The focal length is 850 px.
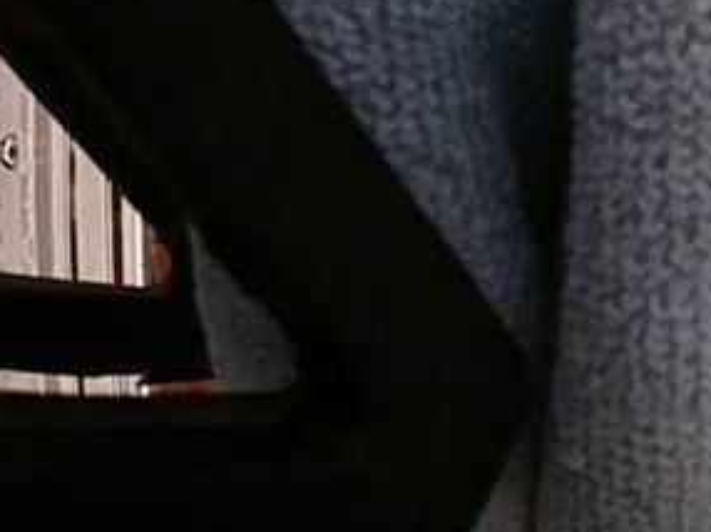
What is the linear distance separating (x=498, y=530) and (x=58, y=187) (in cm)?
16.8

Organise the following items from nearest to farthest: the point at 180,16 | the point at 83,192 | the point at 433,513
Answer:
the point at 180,16, the point at 433,513, the point at 83,192

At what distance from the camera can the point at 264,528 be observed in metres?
0.050

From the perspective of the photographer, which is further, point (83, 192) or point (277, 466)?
point (83, 192)

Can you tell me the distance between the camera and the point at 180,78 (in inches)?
1.59

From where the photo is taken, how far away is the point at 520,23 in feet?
0.202

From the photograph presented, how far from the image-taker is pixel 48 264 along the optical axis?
216mm

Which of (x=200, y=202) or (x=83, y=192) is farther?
(x=83, y=192)

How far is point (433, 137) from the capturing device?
61 mm

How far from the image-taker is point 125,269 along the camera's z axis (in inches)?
7.01

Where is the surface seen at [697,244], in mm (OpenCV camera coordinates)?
(24, -1, 56)

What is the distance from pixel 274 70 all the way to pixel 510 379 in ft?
0.096

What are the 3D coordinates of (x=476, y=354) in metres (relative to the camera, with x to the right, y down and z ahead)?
(0.008, 0.006, 0.057)

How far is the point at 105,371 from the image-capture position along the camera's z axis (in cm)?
9.0

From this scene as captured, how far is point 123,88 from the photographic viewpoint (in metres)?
0.040

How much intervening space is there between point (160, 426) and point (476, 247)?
28 mm

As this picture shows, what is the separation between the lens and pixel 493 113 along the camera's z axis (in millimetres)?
63

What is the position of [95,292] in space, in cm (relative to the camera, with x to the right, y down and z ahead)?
(-2.8, 0.3, 8.8)

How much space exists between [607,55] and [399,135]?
1.7cm

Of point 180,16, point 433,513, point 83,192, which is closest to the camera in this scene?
point 180,16
